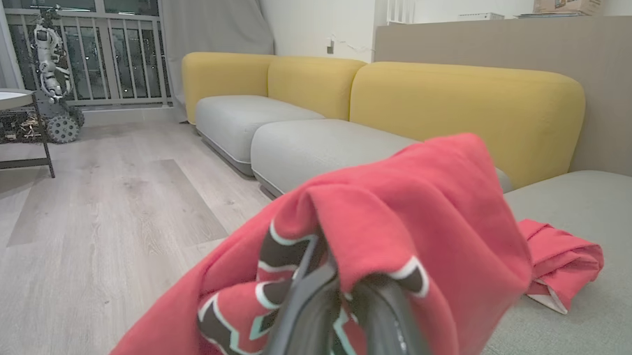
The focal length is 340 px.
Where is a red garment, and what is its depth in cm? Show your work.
Pixel: (567, 257)
Edge pixels: (537, 301), (566, 232)
Size in pixels = √((566 - 537)² + (301 - 232)²) = 75 px
True size ≈ 10.8 cm
Depth = focal length · true size / size in pixels = 340 · 10.8 / 75 = 49.0 cm
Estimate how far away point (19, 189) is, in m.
1.66
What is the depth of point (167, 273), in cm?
110.5
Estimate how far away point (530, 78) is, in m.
1.20
